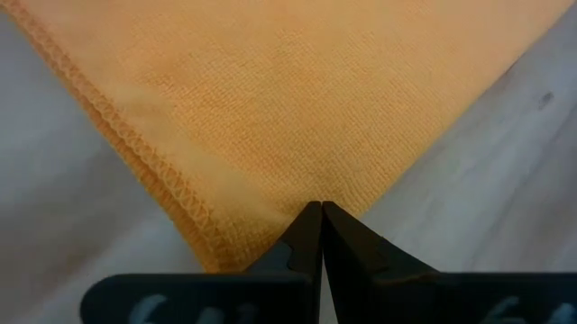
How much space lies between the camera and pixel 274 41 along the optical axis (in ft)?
0.39

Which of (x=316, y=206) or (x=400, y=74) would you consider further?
(x=400, y=74)

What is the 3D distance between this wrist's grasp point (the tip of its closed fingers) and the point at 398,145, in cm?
4.2

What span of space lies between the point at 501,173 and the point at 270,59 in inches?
3.97

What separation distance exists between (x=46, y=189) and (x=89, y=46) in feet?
0.17

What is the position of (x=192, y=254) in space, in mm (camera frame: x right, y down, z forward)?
(-29, 27, 86)

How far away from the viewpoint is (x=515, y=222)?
11.0 cm

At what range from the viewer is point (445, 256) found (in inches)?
4.00

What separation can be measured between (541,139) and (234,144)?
12.4cm

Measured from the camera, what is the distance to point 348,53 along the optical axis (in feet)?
0.40

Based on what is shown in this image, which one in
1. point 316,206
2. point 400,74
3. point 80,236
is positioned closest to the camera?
point 80,236

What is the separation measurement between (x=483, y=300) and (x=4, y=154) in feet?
0.36

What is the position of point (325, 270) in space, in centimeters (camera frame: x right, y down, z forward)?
(1.1, 3.3, 9.2)

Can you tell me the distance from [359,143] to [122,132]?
8.3 cm

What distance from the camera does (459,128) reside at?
0.364 ft

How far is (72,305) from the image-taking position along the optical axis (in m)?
0.08

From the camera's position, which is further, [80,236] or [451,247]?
[451,247]

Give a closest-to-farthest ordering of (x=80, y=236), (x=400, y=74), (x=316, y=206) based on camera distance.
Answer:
(x=80, y=236) → (x=316, y=206) → (x=400, y=74)

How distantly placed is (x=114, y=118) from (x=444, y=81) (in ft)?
0.42

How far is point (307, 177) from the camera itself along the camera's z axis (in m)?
0.11

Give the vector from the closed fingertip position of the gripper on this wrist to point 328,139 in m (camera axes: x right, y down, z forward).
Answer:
(0.004, -0.029, 0.003)

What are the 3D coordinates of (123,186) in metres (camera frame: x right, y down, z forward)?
(-0.048, 0.006, 0.083)

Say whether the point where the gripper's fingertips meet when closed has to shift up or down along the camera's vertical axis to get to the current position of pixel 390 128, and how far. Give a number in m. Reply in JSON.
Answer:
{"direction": "up", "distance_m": 0.034}

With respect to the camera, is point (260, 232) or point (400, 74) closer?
point (260, 232)

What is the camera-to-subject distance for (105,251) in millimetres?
80

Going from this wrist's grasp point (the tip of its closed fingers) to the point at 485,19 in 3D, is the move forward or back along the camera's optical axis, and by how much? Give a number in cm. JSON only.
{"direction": "forward", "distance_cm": 2.3}

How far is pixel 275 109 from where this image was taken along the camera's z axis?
11.3 cm
